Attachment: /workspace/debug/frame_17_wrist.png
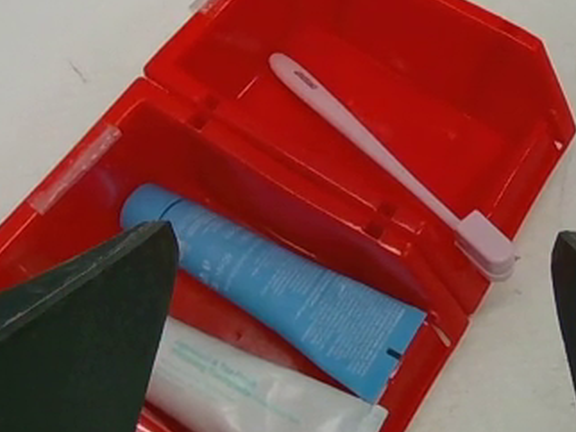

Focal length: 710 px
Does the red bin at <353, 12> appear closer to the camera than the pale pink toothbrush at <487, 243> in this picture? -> No
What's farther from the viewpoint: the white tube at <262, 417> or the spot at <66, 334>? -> It's the white tube at <262, 417>.
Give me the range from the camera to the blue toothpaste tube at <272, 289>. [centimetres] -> That's 31.2 cm.
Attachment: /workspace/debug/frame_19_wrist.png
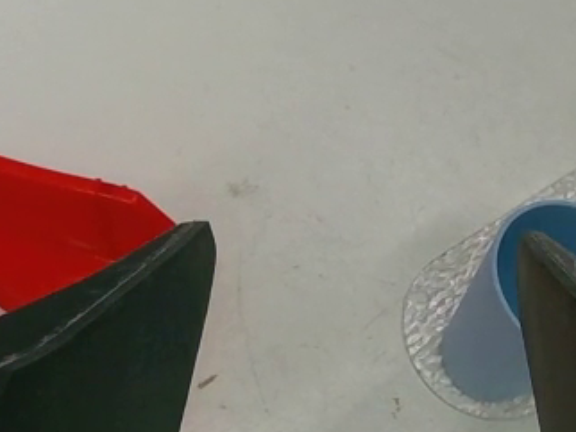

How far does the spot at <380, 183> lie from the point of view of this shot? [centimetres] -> Its depth is about 50.1 cm.
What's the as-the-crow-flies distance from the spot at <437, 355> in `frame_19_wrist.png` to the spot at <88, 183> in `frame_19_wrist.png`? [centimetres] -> It's about 23.3 cm.
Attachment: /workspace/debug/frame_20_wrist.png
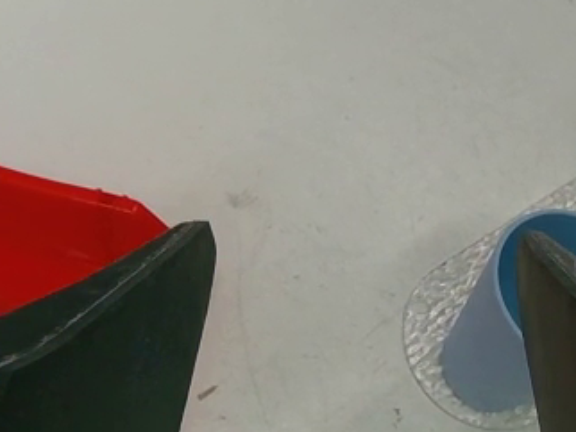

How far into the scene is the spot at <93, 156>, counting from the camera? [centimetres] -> I'd estimate 49.0 cm.
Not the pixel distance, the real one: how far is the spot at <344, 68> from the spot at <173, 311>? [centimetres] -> Close to 44.8 cm.
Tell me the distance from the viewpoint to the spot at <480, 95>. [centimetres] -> About 55.7 cm.
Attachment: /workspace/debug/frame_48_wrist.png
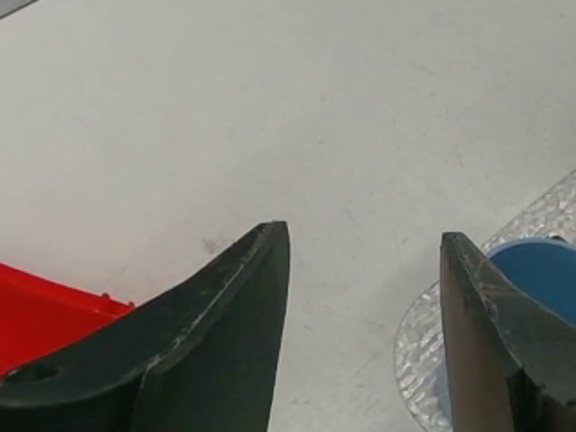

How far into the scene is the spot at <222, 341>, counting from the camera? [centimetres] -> Looks like 9.8 cm.
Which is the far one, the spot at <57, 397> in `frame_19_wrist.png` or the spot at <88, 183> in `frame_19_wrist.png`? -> The spot at <88, 183> in `frame_19_wrist.png` lies farther out.
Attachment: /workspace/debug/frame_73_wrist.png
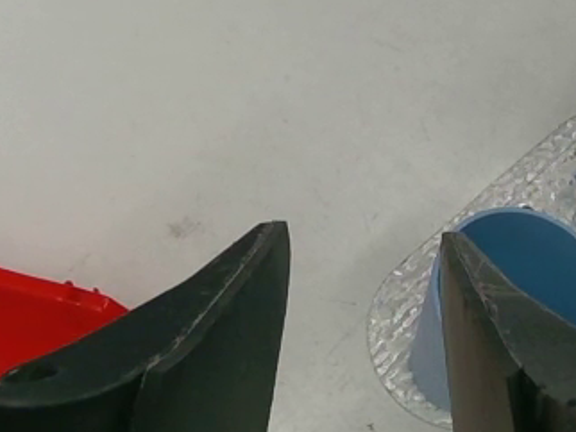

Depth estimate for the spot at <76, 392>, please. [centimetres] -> The spot at <76, 392> sits about 6.9 cm away.
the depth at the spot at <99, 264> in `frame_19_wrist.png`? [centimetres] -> Looks like 44.7 cm.
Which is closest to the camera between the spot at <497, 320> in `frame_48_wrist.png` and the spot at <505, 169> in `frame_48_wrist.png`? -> The spot at <497, 320> in `frame_48_wrist.png` is nearer the lens.
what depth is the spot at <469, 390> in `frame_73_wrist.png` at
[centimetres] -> It's roughly 9.5 cm from the lens.
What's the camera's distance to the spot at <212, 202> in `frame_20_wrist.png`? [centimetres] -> I'd estimate 48.4 cm.
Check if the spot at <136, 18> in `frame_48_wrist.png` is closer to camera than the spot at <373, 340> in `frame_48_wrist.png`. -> No
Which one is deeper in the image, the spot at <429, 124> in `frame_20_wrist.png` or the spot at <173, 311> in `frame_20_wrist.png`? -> The farther one is the spot at <429, 124> in `frame_20_wrist.png`.
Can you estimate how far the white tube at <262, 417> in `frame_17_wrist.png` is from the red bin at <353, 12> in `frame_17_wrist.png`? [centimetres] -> They're about 20.2 cm apart.
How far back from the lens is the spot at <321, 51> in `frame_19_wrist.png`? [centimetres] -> It's 55.0 cm away.
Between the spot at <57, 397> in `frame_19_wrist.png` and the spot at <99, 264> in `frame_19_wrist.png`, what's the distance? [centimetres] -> 36.9 cm
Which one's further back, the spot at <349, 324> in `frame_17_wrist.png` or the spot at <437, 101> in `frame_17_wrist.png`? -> My answer is the spot at <437, 101> in `frame_17_wrist.png`.
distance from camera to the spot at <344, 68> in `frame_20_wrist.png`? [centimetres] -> About 55.3 cm.
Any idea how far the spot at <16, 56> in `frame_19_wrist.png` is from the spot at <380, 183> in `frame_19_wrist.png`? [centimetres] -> 27.1 cm
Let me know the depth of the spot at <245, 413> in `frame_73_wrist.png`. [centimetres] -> About 11.5 cm.
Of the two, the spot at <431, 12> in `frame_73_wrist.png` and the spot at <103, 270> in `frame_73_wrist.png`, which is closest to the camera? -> The spot at <103, 270> in `frame_73_wrist.png`, I think.
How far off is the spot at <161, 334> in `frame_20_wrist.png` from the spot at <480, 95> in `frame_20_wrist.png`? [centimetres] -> 48.2 cm
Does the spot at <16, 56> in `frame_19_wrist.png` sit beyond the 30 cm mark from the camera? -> Yes
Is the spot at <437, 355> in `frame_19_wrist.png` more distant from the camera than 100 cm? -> No
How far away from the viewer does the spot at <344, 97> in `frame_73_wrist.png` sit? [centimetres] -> 51.9 cm from the camera.
